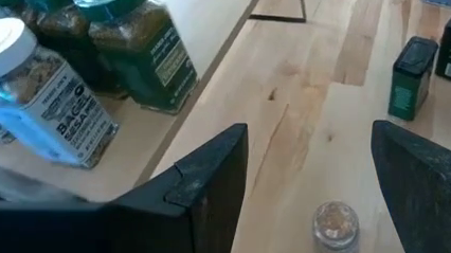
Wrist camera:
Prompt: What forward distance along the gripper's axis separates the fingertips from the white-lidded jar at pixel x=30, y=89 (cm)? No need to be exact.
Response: 9

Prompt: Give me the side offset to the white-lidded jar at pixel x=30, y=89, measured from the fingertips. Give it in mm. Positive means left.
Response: 154

